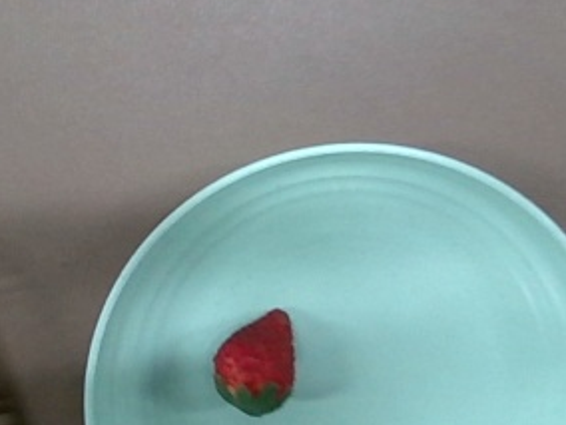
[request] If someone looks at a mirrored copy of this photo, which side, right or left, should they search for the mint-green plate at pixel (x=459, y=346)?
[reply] Left
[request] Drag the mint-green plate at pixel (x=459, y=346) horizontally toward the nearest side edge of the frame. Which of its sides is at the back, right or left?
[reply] Left
